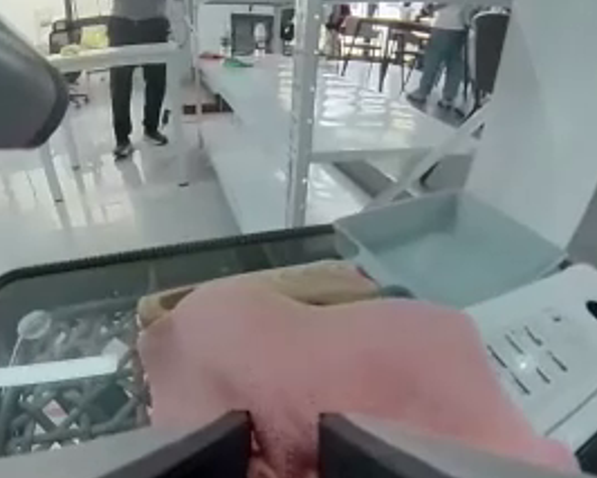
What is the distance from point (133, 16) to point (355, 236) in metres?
2.15

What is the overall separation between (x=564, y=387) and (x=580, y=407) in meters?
0.01

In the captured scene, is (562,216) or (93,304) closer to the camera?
(93,304)

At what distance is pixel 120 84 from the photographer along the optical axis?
1.91m

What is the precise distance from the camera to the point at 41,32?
3396 mm

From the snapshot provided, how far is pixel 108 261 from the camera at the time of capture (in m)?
0.31

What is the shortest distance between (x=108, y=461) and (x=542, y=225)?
891 millimetres

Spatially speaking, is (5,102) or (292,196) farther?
(292,196)

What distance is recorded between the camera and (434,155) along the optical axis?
78.5 cm

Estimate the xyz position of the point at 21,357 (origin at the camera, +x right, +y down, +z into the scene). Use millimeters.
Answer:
(-217, 93, 211)

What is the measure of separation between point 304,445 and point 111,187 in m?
2.14

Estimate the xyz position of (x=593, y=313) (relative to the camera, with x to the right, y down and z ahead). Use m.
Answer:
(0.180, 0.044, 0.166)

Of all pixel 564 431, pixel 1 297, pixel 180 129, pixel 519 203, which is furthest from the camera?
pixel 180 129

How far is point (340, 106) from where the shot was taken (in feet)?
3.38

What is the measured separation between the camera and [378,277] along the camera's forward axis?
25.4 cm

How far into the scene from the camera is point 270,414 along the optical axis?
0.335 feet

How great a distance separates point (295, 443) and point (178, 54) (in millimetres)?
2018

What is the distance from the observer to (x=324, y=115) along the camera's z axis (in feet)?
3.07

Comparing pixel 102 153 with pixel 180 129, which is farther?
pixel 102 153

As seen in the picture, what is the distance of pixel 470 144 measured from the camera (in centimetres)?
81.0

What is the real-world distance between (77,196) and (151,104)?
2.945ft

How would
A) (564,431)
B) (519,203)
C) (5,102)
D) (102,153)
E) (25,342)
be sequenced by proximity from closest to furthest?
(5,102)
(564,431)
(25,342)
(519,203)
(102,153)

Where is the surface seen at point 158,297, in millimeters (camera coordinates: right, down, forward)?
(-79, 33, 180)
